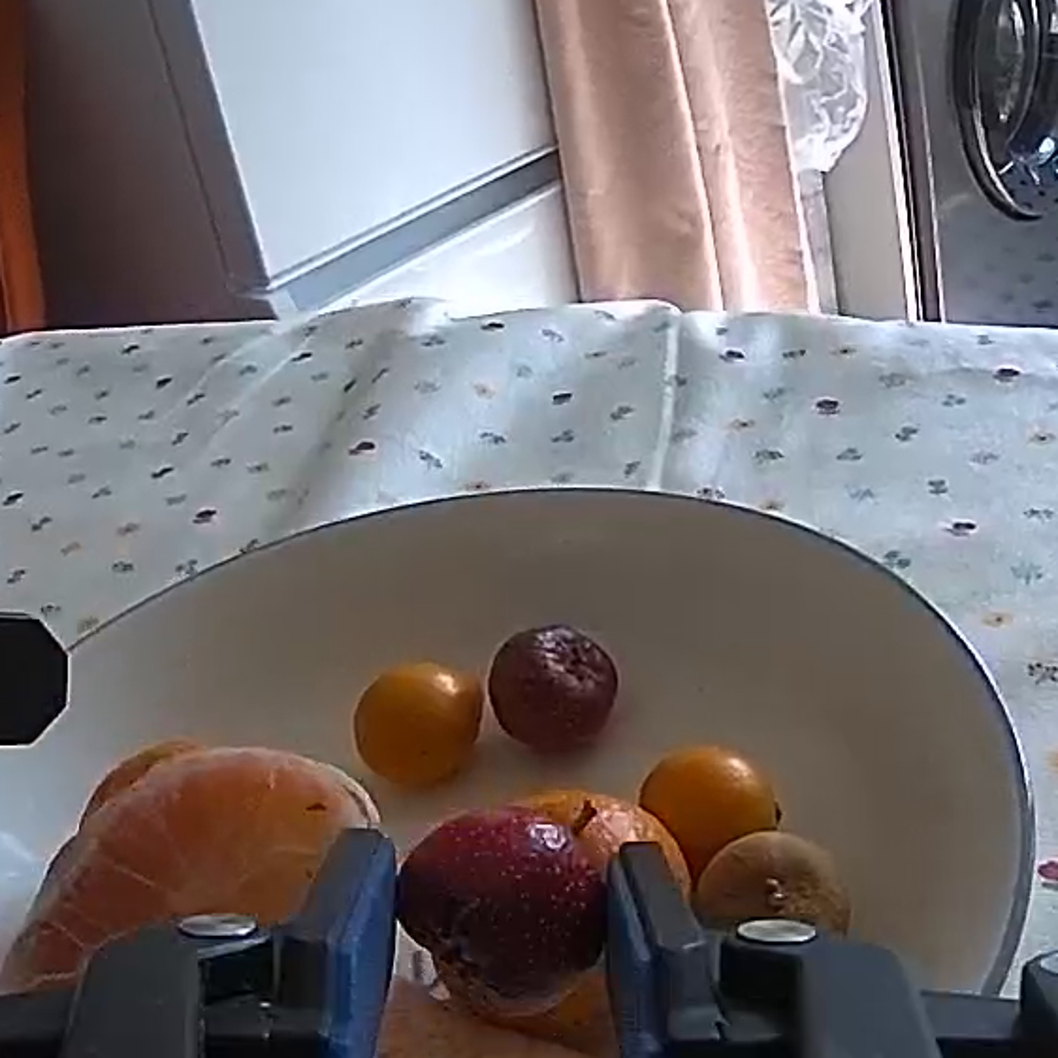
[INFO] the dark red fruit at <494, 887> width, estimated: 1.7 centimetres
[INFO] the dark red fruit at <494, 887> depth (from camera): 12.6 centimetres
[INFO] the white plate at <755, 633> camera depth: 27.7 centimetres
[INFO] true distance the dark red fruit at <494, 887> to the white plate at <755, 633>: 16.0 centimetres
